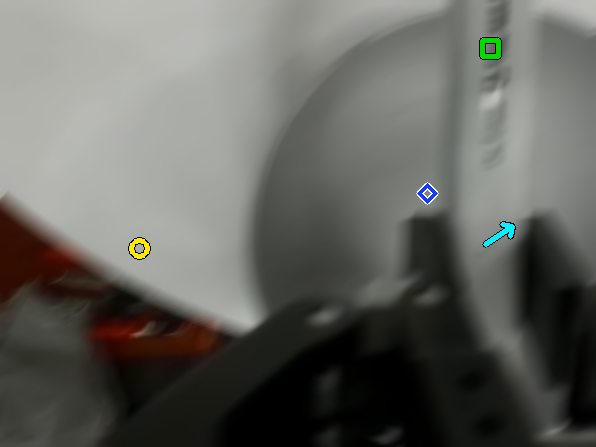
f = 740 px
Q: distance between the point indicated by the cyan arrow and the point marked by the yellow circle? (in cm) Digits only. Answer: 20.4
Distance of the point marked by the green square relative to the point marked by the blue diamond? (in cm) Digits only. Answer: 15.7
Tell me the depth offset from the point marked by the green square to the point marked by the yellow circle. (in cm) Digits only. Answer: 17.7
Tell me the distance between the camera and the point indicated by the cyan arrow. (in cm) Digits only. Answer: 15.7
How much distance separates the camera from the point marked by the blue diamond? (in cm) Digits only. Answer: 30.4
